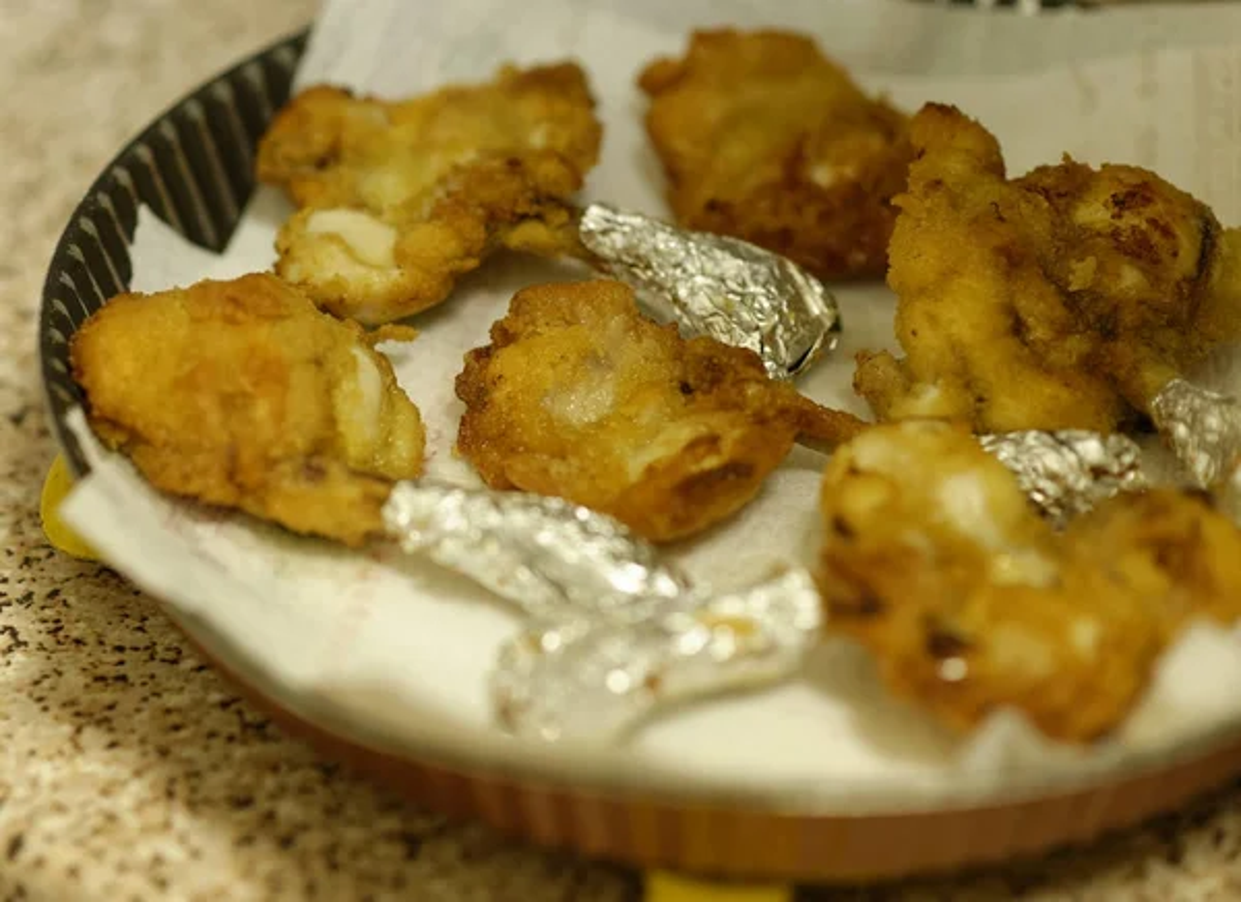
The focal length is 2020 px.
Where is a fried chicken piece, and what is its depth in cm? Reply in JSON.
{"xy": [627, 410], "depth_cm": 34.6}
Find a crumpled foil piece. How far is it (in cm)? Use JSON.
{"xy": [654, 660], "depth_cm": 28.8}
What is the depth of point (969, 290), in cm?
34.7
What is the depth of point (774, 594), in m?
0.292
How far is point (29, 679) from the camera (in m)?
0.333
